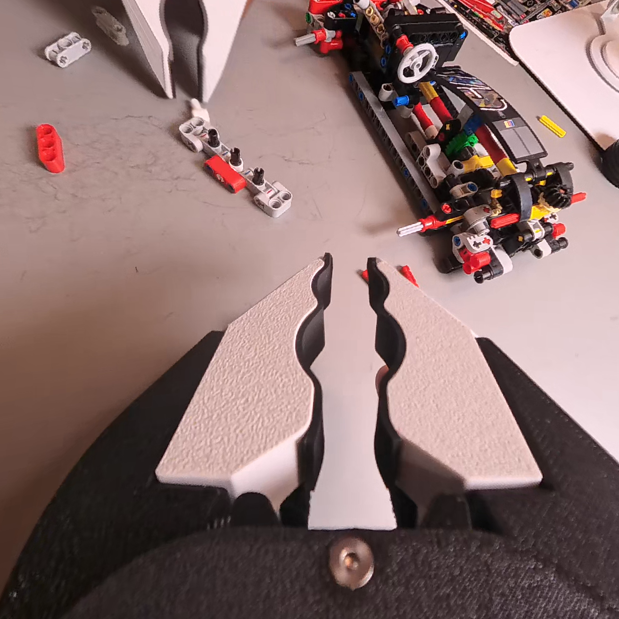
(1) Tell me which of the white stand at x=611, y=63 and the tabletop at x=48, y=284 sits nearer to the lens. Format: JSON
Solution: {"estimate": "tabletop"}
(2) Depth reading at the car chassis at x=440, y=133, in inches? Roughly is fine. Format: JSON
Solution: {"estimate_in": 9}
(3) Which one is more distant from the lens: the beam at x=235, y=166 or the point at x=470, y=503? Format: JSON
Solution: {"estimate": "beam at x=235, y=166"}
(4) Need depth of the point at x=261, y=311 from the camera. Measure in inches. Roughly is fine. Format: JSON
Solution: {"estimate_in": 4}
(5) If I'm looking through this camera, how far away is the point at x=346, y=457, in inches? Roughly is fine. Format: JSON
Solution: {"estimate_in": 7}
